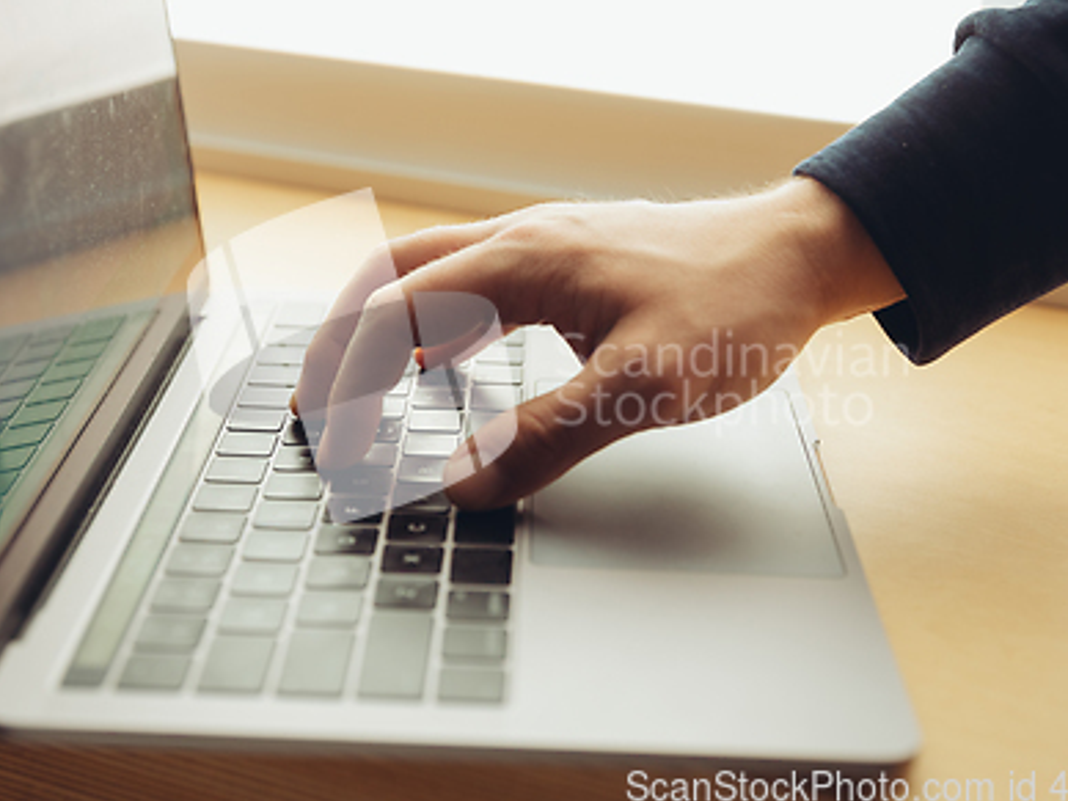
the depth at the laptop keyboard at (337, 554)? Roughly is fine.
0.45 meters.
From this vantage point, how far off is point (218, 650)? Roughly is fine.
0.41 meters.
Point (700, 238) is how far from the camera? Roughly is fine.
0.51 meters.
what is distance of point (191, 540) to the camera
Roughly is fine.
0.45 meters.
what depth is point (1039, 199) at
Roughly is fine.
0.50 meters.
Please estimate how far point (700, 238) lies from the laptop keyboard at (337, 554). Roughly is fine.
0.20 meters.
